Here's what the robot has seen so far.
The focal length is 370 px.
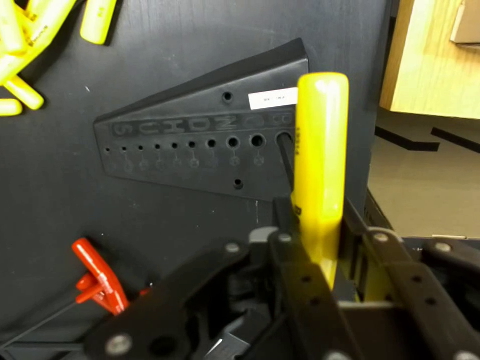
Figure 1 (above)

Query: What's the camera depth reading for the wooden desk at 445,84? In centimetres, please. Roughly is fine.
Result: 31
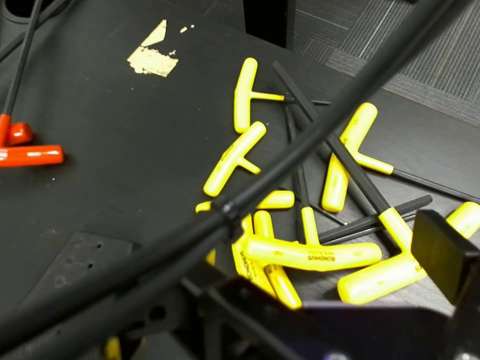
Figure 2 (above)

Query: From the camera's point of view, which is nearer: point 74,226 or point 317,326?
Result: point 317,326
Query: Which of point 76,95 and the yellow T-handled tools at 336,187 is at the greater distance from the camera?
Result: point 76,95
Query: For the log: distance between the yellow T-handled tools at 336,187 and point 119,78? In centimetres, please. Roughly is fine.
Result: 24
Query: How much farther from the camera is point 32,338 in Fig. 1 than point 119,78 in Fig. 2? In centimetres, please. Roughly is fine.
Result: 6
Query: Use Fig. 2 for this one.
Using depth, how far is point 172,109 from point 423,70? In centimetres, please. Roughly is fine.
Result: 116
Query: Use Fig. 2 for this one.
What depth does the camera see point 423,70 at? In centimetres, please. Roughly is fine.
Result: 124
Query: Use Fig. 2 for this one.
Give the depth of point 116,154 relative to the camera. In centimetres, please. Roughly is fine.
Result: 34
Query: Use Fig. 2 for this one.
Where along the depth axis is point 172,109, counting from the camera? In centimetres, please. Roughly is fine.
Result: 35
